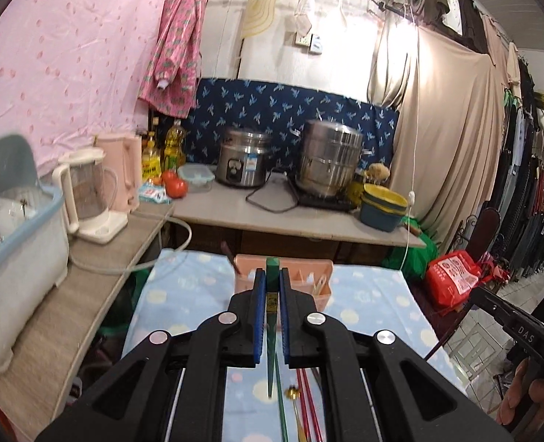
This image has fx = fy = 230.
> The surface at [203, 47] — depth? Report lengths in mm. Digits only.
983
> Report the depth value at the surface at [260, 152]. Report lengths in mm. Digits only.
963
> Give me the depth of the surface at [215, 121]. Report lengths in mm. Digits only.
1130
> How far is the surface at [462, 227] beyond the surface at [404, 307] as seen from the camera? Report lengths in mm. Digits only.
526
